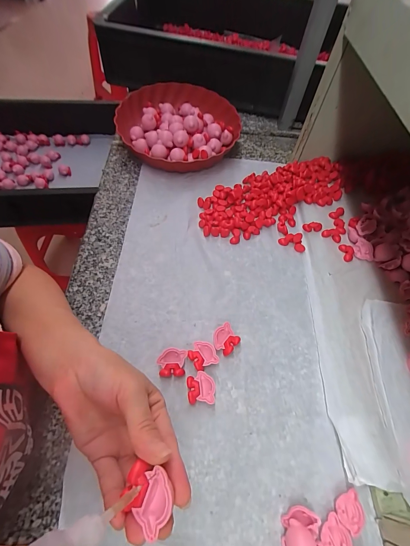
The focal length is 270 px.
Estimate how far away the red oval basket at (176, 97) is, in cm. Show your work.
Opposite edges: (115, 127), (240, 127)
True size ≈ 25.8 cm
Size in pixels = 240 − 115 = 125 px
Depth = focal length × true size / size in pixels = 270 × 25.8 / 125 = 55.7 cm
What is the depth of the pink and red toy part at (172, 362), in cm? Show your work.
Opposite edges: (157, 361), (185, 361)
True size ≈ 3.6 cm
Size in pixels = 185 − 157 = 28 px
Depth = focal length × true size / size in pixels = 270 × 3.6 / 28 = 34.7 cm
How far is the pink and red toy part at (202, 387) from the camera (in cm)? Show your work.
Opposite edges: (200, 371), (200, 402)
True size ≈ 3.8 cm
Size in pixels = 402 − 371 = 31 px
Depth = focal length × true size / size in pixels = 270 × 3.8 / 31 = 33.1 cm
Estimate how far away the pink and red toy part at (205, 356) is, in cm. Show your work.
Opposite edges: (196, 341), (207, 366)
True size ≈ 3.5 cm
Size in pixels = √((207 − 196)² + (366 − 341)²) = 27 px
Depth = focal length × true size / size in pixels = 270 × 3.5 / 27 = 35.0 cm
